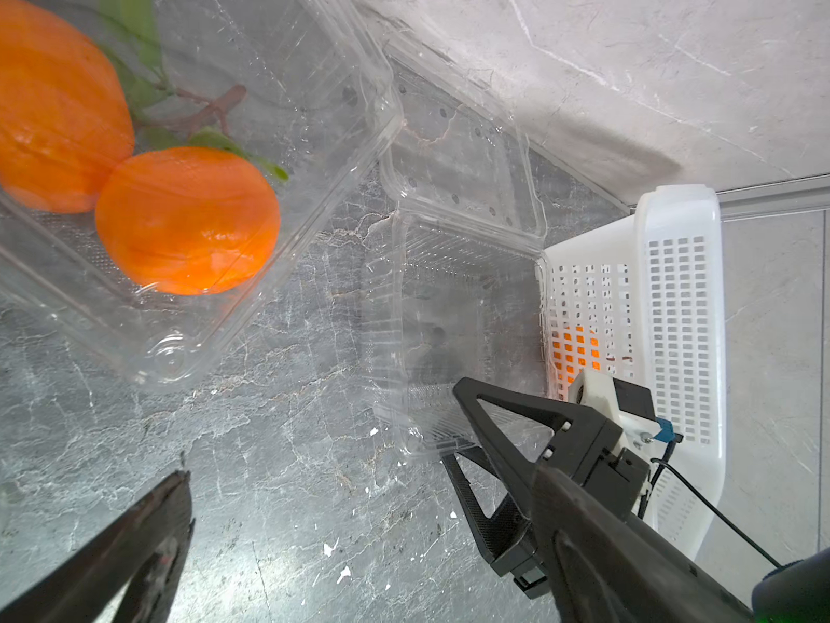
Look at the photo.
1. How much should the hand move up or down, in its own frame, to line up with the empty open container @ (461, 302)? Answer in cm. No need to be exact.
down 5 cm
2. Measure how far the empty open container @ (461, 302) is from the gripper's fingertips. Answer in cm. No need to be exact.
23 cm
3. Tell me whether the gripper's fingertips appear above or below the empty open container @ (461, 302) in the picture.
below
